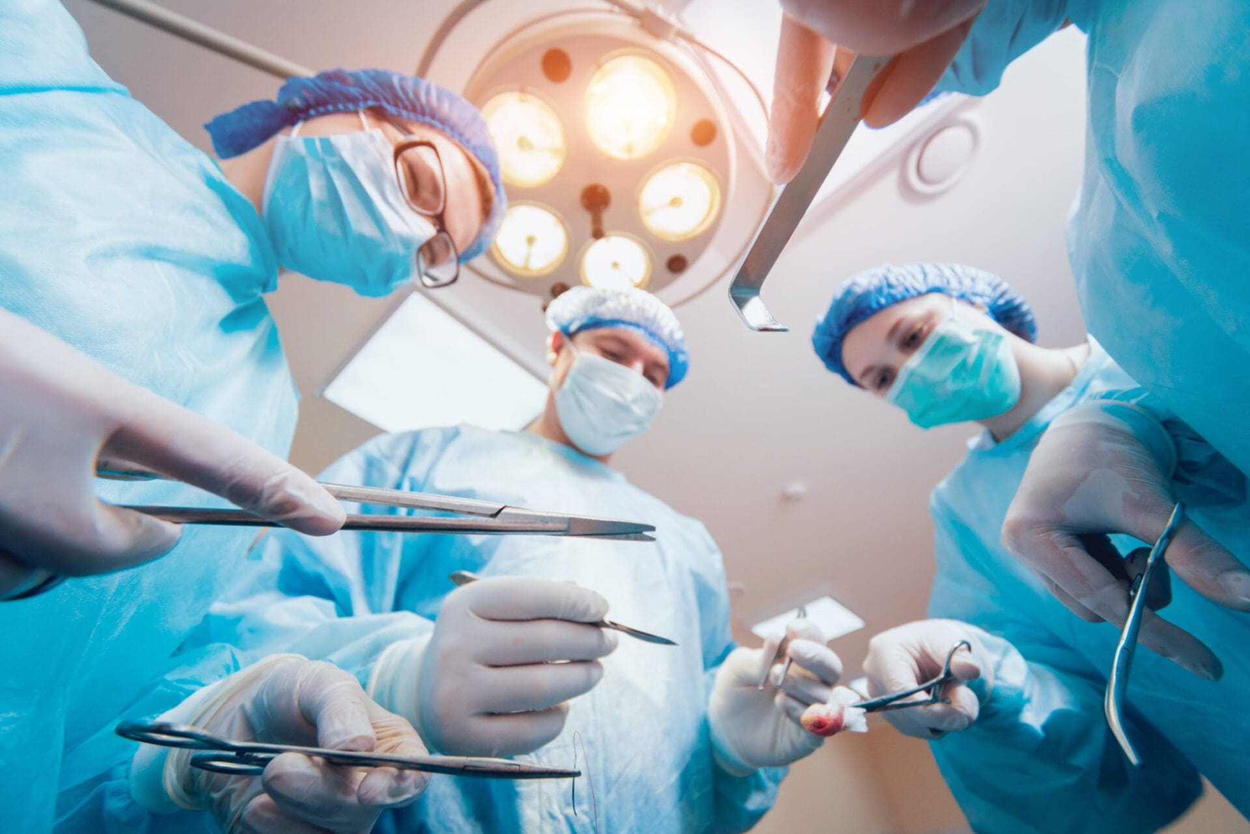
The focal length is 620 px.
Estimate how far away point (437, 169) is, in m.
0.542
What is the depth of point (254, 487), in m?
0.245
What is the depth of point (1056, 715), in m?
0.539
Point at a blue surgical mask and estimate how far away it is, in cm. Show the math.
Pixel: (342, 211)
Edges: (278, 138), (405, 280)
Apparent size = √((405 − 278)² + (280 − 138)²) = 191 px
True size ≈ 15.3 cm
Depth = focal length × true size / apparent size = 620 × 15.3 / 191 = 49.7 cm
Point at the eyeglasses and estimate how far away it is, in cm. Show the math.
Pixel: (428, 205)
Edges: (391, 120), (445, 285)
Apparent size = √((445 − 391)² + (285 − 120)²) = 174 px
True size ≈ 15.2 cm
Depth = focal length × true size / apparent size = 620 × 15.2 / 174 = 54.2 cm
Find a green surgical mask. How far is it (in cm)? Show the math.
Pixel: (958, 377)
Edges: (887, 400), (1014, 357)
Apparent size = √((1014 − 887)² + (400 − 357)²) = 134 px
True size ≈ 13.2 cm
Depth = focal length × true size / apparent size = 620 × 13.2 / 134 = 61.1 cm
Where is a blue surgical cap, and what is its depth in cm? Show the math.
Pixel: (364, 97)
Edges: (204, 125), (494, 145)
Apparent size = √((494 − 204)² + (145 − 125)²) = 291 px
True size ≈ 24.7 cm
Depth = focal length × true size / apparent size = 620 × 24.7 / 291 = 52.6 cm
